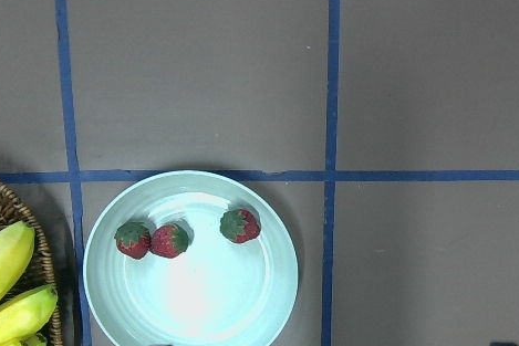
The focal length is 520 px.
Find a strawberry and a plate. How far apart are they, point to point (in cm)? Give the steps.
Strawberry: pixel (238, 224), depth ~ 46.2 cm
Plate: pixel (216, 302), depth ~ 50.3 cm
Difference across the image ~ 7.9 cm
Depth difference = 50.3 - 46.2 = 4.1 cm
Total distance = sqrt(difference across the image**2 + depth difference**2) = sqrt(7.9**2 + 4.1**2) = 8.9 cm
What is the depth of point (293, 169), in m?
0.485
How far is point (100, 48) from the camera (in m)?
0.457
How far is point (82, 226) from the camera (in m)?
0.491
